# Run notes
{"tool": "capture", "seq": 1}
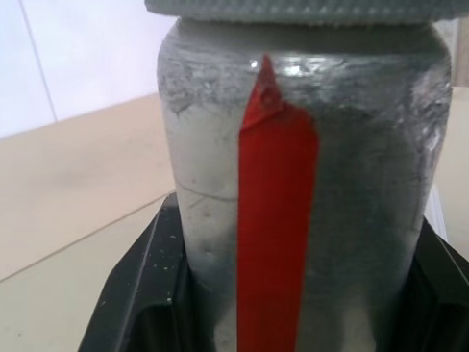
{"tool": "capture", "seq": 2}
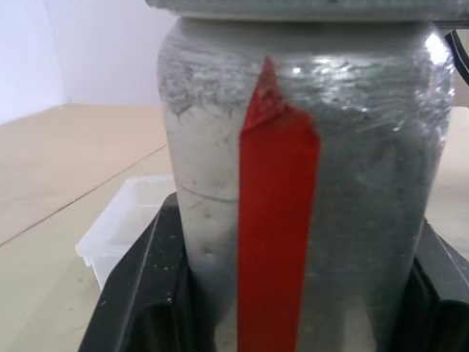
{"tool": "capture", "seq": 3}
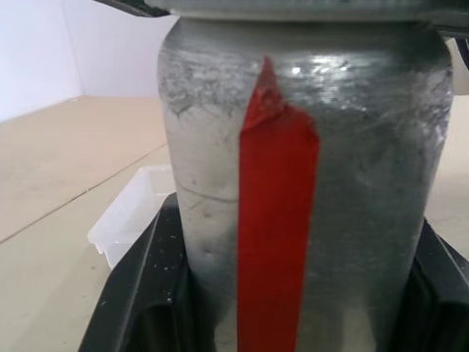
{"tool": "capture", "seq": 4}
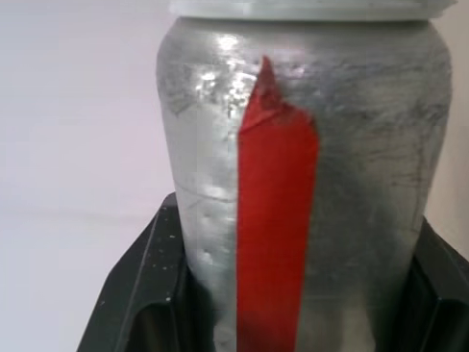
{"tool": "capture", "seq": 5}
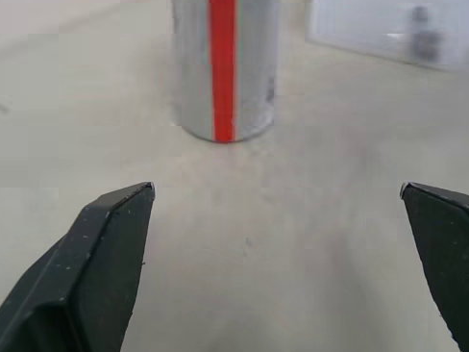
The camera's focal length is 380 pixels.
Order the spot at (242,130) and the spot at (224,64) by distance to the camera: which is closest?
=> The spot at (224,64)
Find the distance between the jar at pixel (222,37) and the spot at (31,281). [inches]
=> Approximately 4.6 inches
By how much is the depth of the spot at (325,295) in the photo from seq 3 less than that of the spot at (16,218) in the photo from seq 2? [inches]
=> 11.1 inches
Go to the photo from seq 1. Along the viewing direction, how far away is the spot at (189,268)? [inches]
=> Approximately 2.6 inches
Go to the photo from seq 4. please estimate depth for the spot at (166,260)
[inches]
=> Approximately 2.6 inches
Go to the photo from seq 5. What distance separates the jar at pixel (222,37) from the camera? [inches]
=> Approximately 5.9 inches
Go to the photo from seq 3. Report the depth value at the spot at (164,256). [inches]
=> Approximately 2.6 inches
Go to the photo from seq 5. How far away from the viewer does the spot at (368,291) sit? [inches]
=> Approximately 5.1 inches
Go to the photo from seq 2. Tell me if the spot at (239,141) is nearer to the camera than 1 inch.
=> No
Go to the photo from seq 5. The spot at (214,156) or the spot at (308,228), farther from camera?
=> The spot at (214,156)
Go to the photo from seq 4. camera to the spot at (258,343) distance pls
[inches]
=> Approximately 2.5 inches
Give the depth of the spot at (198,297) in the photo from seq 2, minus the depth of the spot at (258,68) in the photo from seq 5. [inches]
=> -4.0 inches
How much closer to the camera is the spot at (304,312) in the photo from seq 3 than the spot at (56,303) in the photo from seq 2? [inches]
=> 6.7 inches
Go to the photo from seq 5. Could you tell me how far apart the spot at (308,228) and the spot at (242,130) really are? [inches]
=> Approximately 2.4 inches
